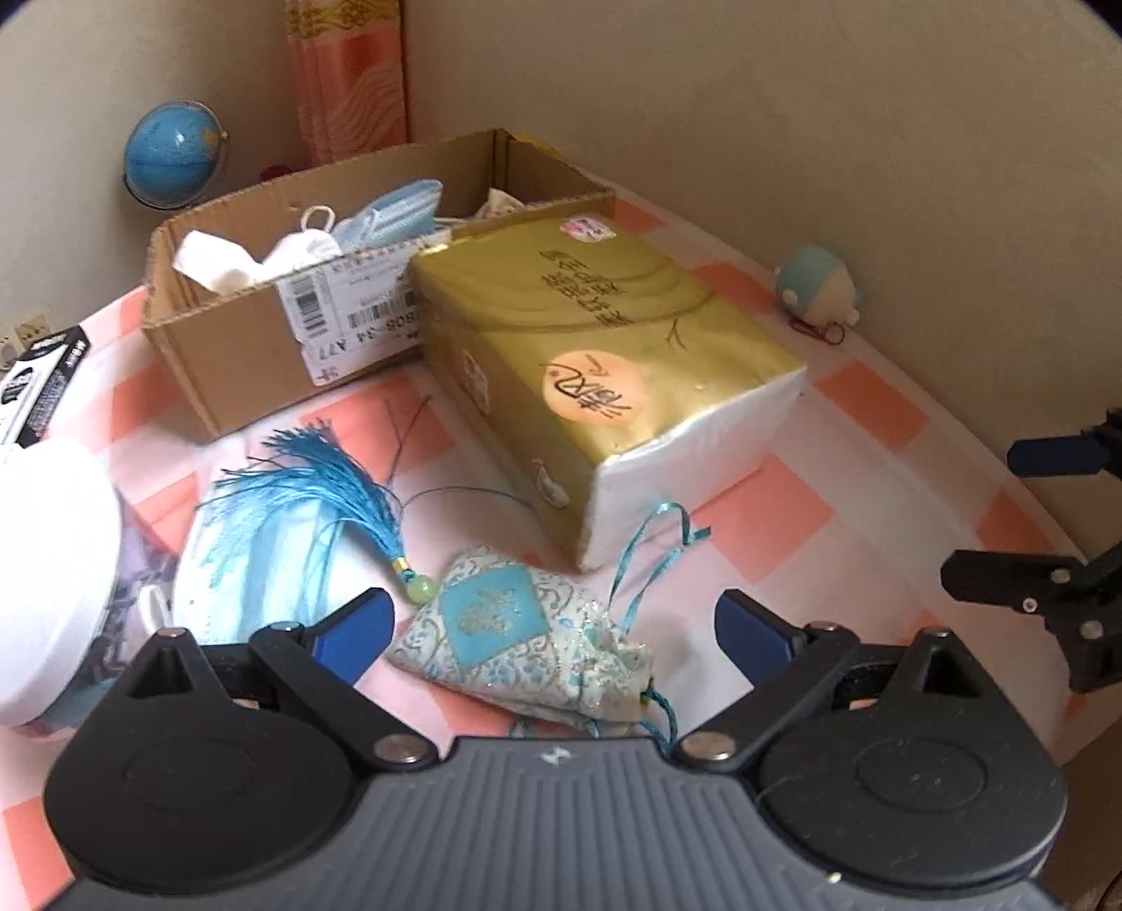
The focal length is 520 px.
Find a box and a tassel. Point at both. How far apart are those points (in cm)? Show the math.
Box: at (617, 387), depth ≈ 14.8 cm
Tassel: at (309, 466), depth ≈ 17.3 cm
Gap across the image ≈ 10.8 cm
Depth gap = 17.3 − 14.8 = 2.5 cm
Straight-line distance = √(gap across the image² + depth gap²) = √(10.8² + 2.5²) = 11.1 cm
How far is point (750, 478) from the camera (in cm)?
20.6
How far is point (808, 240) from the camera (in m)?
0.29
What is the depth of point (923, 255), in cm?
22.5
